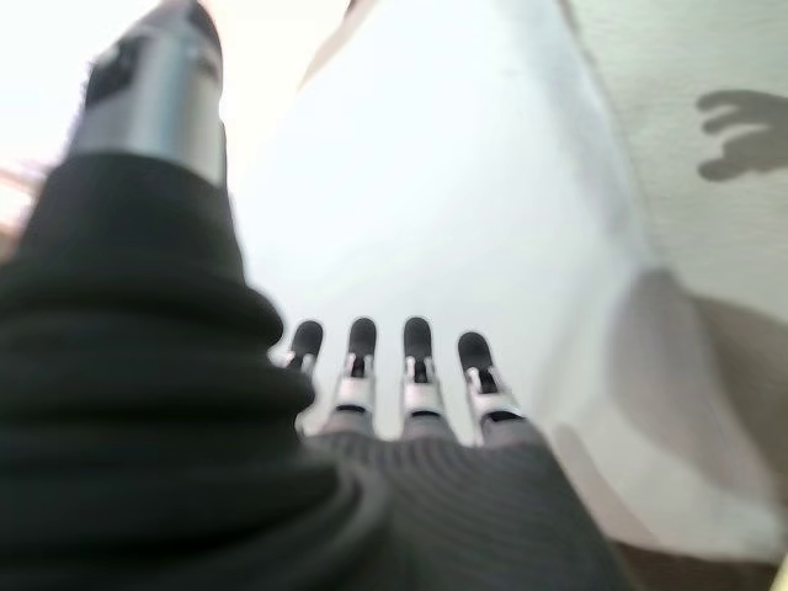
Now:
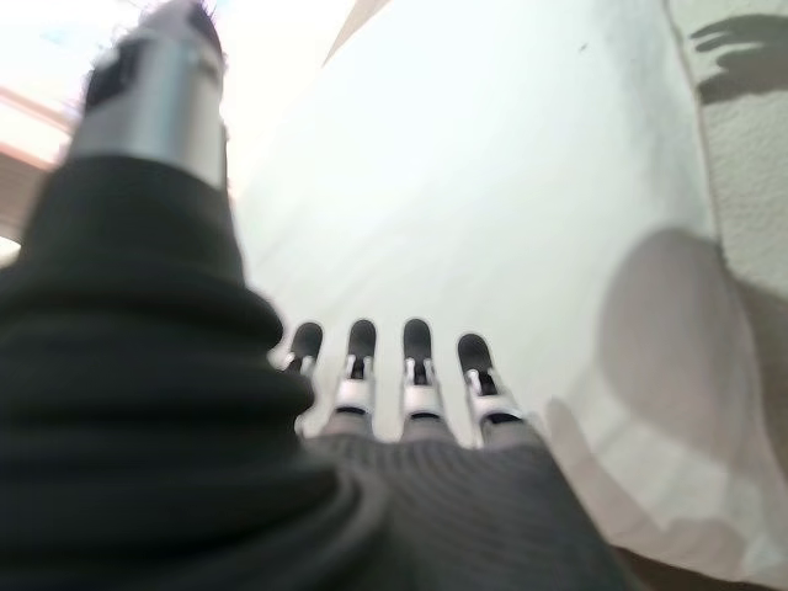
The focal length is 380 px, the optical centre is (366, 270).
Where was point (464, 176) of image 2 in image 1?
[427, 195]
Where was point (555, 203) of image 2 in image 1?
[511, 210]
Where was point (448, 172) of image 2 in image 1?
[412, 194]
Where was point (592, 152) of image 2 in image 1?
[536, 163]
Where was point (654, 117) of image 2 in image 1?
[584, 131]
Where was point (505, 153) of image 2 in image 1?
[461, 171]
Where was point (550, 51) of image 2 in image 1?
[490, 83]
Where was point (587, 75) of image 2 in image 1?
[524, 100]
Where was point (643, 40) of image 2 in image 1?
[566, 69]
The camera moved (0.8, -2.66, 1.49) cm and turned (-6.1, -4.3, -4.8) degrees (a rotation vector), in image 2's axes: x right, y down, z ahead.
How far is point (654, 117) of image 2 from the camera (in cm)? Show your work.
In image 1: (584, 131)
Lens distortion: too large to triangulate
Depth by eye: about 35.4 cm
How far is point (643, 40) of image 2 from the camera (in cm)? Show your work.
In image 1: (566, 69)
Lens distortion: too large to triangulate
Depth by eye: about 38.5 cm
